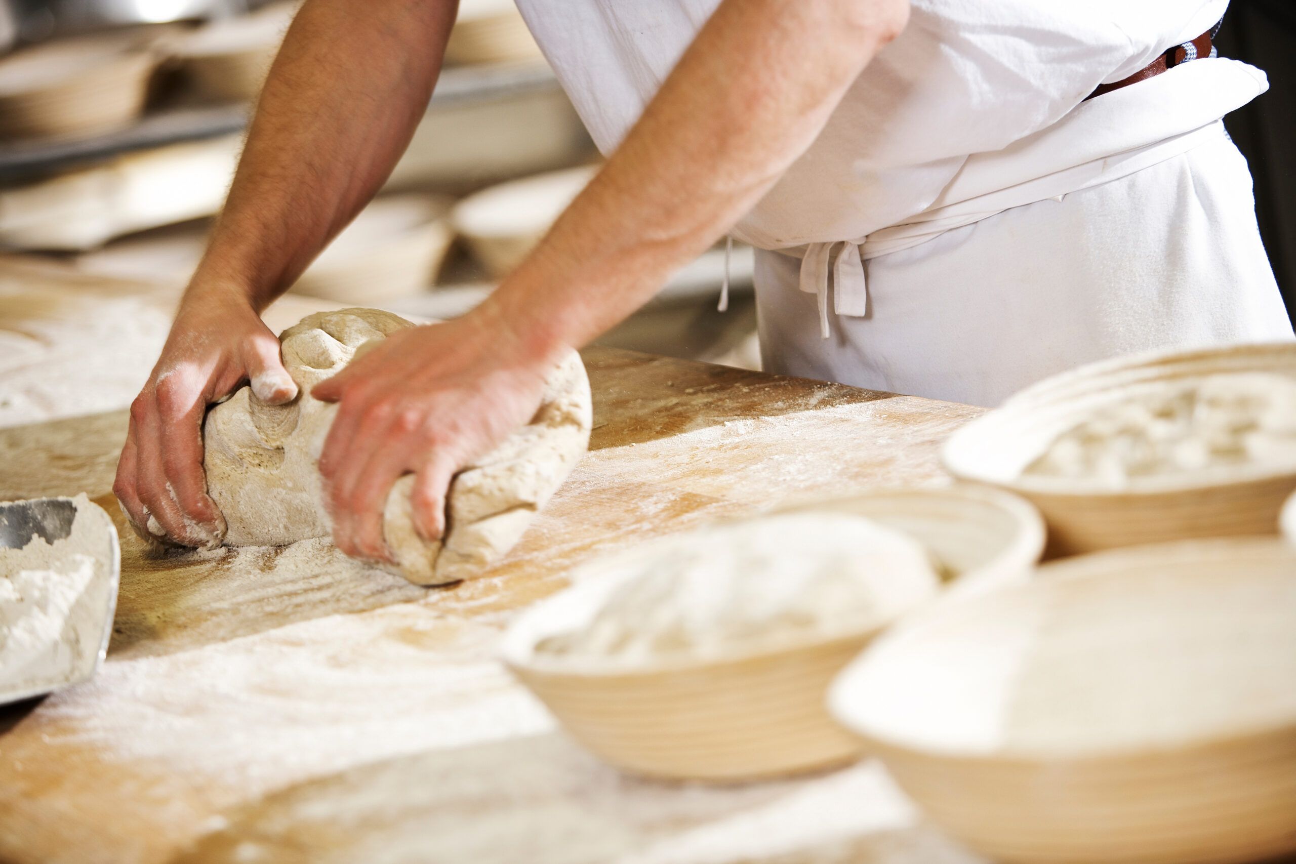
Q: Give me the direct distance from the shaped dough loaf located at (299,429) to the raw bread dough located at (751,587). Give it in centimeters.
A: 51 centimeters
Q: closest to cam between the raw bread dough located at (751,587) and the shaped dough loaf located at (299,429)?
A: The raw bread dough
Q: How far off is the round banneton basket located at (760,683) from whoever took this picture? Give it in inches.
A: 32 inches
